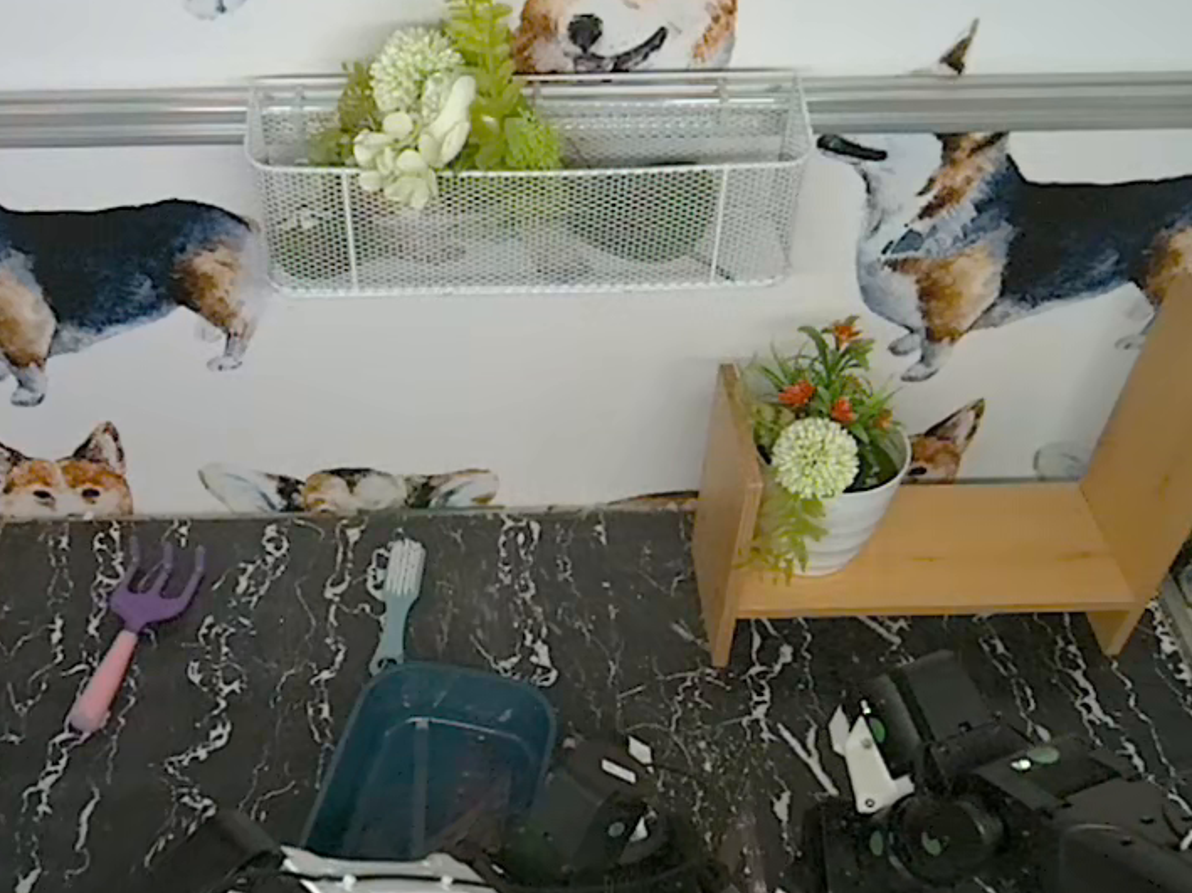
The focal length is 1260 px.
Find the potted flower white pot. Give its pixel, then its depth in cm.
(831, 448), 95.8 cm
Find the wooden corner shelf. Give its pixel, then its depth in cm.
(1100, 545), 111.6 cm
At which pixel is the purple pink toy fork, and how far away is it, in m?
(137, 604), 1.171 m
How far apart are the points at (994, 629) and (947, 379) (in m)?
0.237
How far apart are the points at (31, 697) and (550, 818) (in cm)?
56.6
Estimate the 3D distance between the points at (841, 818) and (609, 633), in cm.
37.9
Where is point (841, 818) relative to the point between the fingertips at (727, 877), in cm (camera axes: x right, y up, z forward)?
5.2, 6.2, -11.7
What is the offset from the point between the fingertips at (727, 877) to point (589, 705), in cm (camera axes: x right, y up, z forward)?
-9.0, 11.5, 17.1
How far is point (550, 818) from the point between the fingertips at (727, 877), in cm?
23.0
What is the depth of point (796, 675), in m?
1.111
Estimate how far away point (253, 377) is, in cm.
114.0
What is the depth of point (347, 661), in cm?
112.8
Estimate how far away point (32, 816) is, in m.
1.028
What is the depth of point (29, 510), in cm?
128.5
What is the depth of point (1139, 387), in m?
1.078
